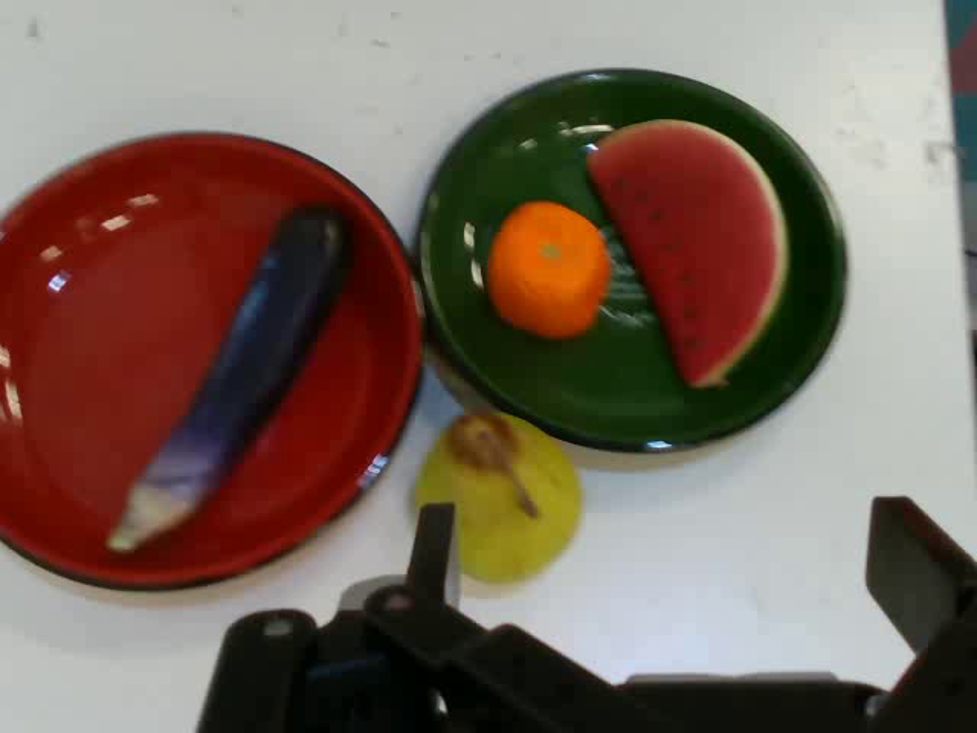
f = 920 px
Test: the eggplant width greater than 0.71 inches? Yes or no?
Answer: Yes.
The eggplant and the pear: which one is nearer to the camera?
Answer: The pear.
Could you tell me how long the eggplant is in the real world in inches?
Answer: 7.1 inches.
